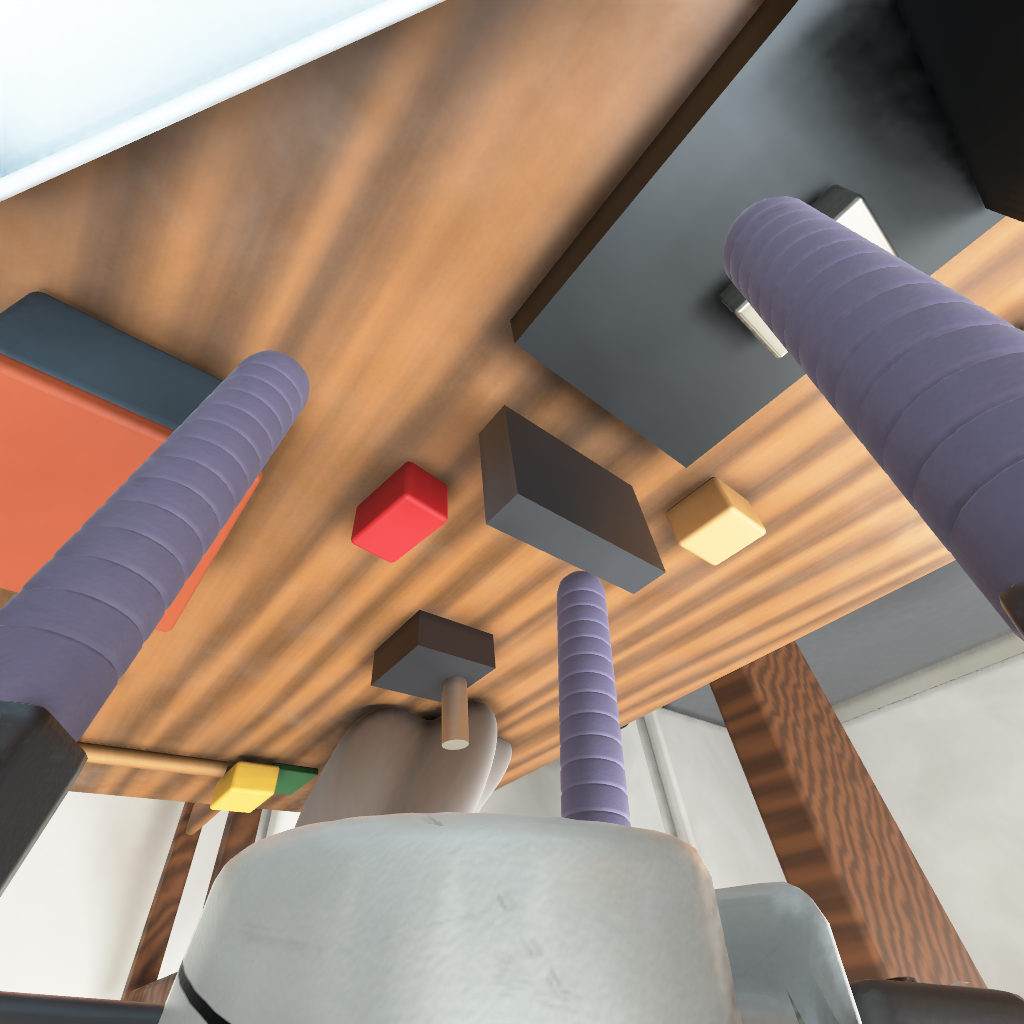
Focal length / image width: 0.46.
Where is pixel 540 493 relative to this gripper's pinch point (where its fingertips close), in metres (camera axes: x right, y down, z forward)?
(0.006, 0.017, 0.061)

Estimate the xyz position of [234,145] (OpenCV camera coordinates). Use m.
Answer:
(-0.095, -0.126, 0.172)

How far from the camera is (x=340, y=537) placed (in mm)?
314

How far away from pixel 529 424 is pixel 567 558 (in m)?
0.066

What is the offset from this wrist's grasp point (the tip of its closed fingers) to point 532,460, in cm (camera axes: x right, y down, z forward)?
(0.3, 0.2, 7.5)

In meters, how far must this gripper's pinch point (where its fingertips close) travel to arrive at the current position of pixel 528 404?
0.122

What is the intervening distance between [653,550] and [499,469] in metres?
0.087

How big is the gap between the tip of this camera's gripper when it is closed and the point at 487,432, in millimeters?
96

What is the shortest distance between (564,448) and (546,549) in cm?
5.8

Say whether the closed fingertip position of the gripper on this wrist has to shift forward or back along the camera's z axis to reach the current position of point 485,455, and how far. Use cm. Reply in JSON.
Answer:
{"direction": "forward", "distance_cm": 8.6}

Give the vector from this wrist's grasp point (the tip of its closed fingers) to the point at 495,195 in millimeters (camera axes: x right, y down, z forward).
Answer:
(-12, -96, 51)

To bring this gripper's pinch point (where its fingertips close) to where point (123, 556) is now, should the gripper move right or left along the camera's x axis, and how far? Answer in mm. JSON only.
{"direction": "left", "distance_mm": 63}

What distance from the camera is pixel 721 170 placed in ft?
0.563

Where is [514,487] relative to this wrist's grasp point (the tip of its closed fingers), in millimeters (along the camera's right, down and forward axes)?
(-4, 15, 53)

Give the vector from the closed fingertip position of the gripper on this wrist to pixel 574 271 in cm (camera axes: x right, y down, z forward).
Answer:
(1.8, -6.8, 5.2)

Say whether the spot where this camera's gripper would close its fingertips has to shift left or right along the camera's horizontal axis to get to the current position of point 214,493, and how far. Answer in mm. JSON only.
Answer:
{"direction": "left", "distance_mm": 59}

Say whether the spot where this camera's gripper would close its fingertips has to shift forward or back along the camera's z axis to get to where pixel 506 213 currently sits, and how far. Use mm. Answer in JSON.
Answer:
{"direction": "forward", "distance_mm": 55}

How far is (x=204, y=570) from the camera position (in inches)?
9.68

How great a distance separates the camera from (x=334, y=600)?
0.359 meters

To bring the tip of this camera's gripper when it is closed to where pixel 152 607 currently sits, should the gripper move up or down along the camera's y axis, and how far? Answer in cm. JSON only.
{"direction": "down", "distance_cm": 3.8}
